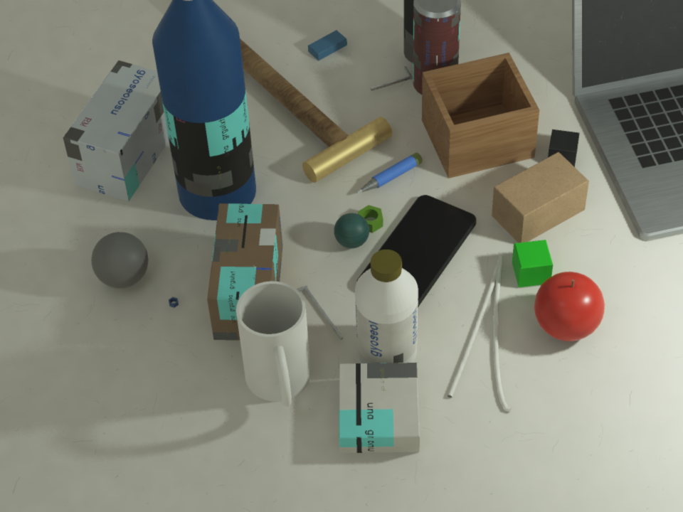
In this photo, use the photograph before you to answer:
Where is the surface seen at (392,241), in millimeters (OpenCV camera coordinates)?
(55, -16, 1643)

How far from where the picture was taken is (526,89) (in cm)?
168.5

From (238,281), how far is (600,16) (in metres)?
0.528

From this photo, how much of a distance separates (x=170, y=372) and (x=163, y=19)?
35.8 centimetres

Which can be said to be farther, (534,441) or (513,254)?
(513,254)

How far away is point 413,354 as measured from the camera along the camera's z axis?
5.062 ft

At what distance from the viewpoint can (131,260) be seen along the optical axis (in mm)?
1584

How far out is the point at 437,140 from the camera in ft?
5.622

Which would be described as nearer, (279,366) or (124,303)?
(279,366)

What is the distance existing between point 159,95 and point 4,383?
371 mm

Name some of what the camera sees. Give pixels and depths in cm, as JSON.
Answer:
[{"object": "hammer", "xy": [315, 120], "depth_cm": 173.9}, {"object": "block", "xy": [327, 45], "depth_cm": 183.5}]

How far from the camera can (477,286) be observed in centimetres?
161.1

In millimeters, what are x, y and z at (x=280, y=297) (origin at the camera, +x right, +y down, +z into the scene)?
(-60, 41, 1496)

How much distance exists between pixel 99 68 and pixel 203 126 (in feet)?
1.074

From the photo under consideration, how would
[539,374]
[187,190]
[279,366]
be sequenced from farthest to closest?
[187,190], [539,374], [279,366]

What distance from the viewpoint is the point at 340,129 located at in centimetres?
172.9

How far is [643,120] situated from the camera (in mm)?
1739

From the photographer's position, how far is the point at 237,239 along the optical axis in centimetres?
156.9
